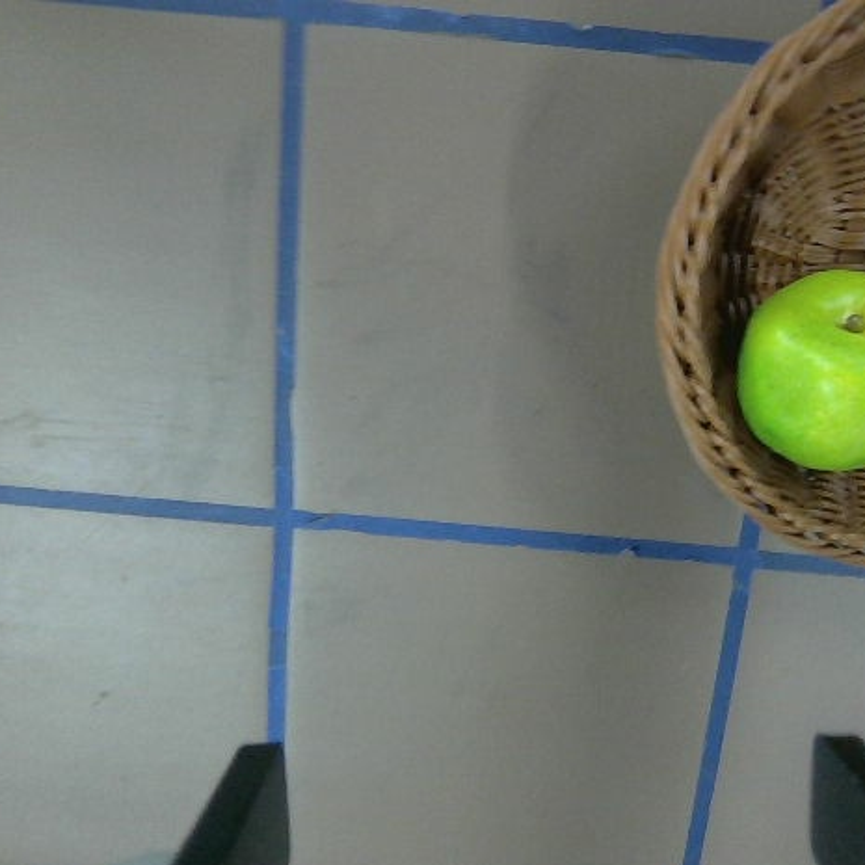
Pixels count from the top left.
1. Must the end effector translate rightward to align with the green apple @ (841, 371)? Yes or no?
yes
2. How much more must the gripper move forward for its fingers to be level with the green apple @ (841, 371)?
Something like 0.181 meters.
